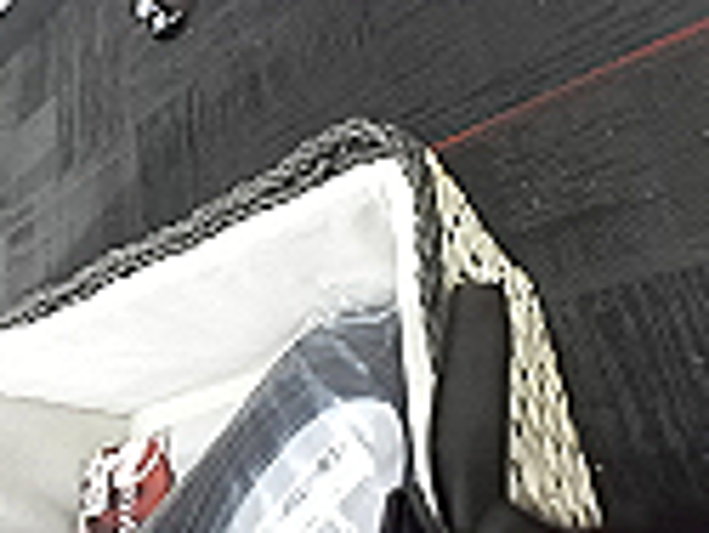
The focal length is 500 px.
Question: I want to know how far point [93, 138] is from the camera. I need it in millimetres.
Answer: About 1226 millimetres.

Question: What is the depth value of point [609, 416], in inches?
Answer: About 20.4 inches.

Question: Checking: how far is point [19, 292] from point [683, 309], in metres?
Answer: About 1.492 metres.

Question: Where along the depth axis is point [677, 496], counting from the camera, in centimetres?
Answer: About 47.7 centimetres.

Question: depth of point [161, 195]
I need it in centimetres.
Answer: About 103.2 centimetres.

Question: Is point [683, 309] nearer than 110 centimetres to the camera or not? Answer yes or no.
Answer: Yes.

